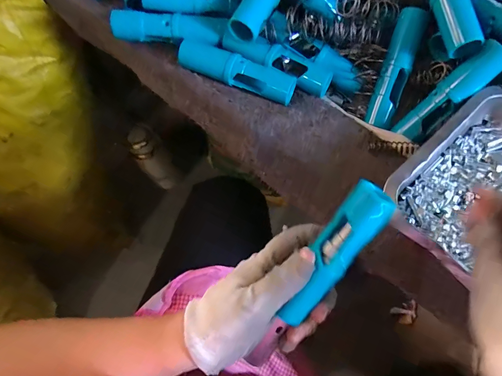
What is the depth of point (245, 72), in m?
0.333
